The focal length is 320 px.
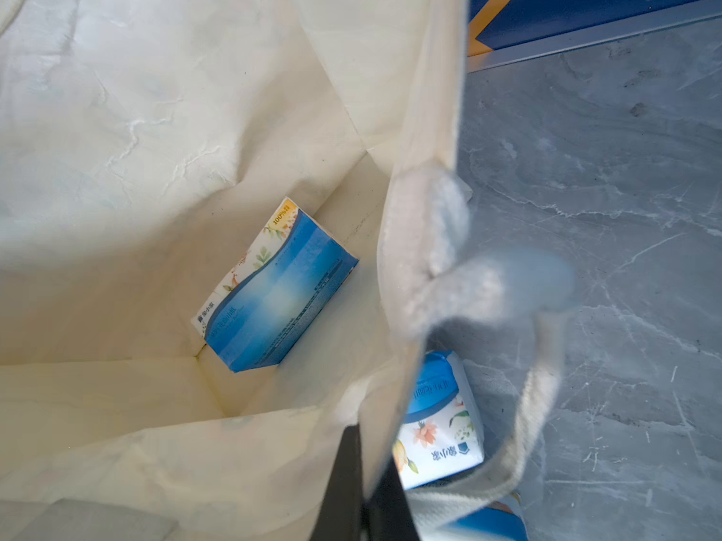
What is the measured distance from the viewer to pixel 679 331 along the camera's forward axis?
0.244 metres

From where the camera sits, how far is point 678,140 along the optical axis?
0.273m

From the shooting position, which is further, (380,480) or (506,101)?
(506,101)

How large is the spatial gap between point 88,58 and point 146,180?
0.286 feet

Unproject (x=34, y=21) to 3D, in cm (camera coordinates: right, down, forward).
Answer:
(-14.7, -10.5, 14.4)

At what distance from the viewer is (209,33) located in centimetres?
18.8

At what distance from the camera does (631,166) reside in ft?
0.923

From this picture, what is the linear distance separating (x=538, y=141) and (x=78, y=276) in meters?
0.417

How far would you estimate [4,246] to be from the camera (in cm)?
20.4

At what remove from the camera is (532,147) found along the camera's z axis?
1.036 feet

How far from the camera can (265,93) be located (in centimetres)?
24.2

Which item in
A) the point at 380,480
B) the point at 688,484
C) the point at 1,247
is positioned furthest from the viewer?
the point at 688,484

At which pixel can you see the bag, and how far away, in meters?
(202, 104), 0.226 meters

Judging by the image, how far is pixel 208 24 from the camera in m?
0.183

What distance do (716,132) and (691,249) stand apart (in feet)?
0.330

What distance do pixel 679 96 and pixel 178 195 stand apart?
1.462 feet

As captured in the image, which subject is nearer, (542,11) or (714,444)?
(714,444)

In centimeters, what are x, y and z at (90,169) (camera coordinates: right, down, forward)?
(-17.9, -6.3, 21.5)
